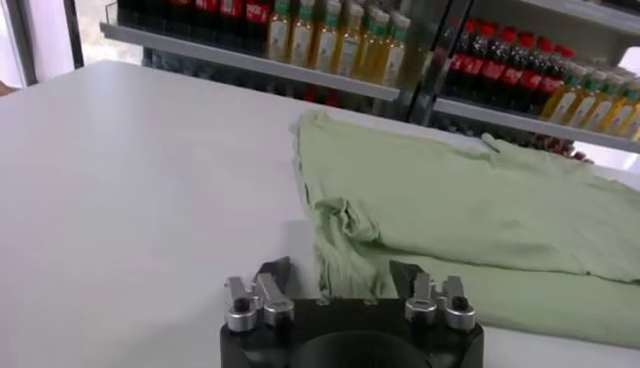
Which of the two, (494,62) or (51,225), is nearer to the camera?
(51,225)

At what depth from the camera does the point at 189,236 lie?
0.790 ft

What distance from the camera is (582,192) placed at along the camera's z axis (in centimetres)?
48.7

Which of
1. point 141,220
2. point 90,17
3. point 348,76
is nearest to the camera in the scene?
point 141,220

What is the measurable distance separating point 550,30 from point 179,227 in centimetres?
157.6

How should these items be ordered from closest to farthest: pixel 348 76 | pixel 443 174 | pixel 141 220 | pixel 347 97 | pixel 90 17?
pixel 141 220
pixel 443 174
pixel 348 76
pixel 347 97
pixel 90 17

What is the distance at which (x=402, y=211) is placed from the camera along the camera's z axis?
322 mm

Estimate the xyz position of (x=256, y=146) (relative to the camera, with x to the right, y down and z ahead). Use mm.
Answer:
(-76, -46, 375)

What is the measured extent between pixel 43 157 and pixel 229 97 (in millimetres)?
248

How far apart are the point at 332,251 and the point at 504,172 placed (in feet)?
1.136

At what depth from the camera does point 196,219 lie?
10.14 inches

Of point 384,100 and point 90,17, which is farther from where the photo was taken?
point 90,17

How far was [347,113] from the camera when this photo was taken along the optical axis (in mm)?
542

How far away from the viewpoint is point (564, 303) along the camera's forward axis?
0.264m

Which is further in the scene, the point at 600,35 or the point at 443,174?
the point at 600,35

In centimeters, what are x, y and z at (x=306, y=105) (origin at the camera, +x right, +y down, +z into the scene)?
(-2.6, -12.9, 52.3)

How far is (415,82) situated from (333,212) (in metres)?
0.790

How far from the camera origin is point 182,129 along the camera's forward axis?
14.53 inches

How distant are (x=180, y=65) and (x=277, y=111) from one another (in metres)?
0.828

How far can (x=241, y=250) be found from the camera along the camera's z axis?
0.791ft

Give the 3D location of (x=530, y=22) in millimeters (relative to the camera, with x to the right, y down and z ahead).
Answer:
(799, -632, 1251)

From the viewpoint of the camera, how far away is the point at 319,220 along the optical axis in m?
0.276

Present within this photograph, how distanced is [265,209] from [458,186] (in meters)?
0.244
